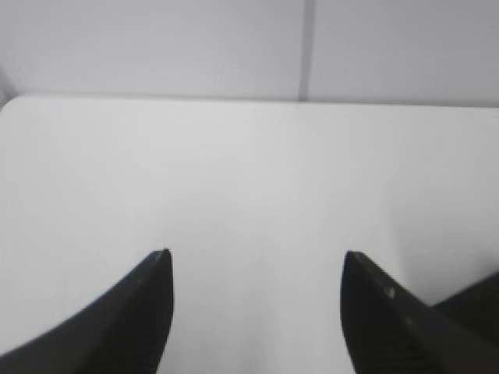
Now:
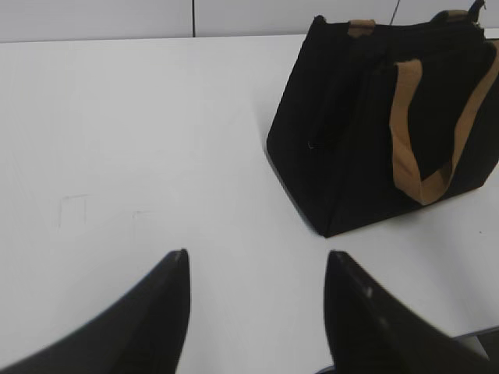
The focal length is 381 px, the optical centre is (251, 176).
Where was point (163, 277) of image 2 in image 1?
on the gripper
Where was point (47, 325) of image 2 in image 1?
out of view
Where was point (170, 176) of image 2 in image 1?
[225, 309]
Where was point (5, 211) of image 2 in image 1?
out of view
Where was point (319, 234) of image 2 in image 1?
out of view
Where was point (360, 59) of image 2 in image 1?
out of view
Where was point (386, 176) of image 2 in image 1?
out of view
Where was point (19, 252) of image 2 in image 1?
out of view
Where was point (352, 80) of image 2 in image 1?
out of view
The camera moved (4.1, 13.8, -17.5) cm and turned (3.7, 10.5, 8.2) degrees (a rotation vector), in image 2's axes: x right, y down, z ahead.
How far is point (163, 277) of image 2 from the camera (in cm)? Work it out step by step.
Same point in image 1: it moves with the camera, so can't triangulate
Depth ≈ 9.7 cm
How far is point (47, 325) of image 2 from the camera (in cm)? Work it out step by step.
Same point in image 1: out of view, so can't triangulate
Depth ≈ 34.9 cm
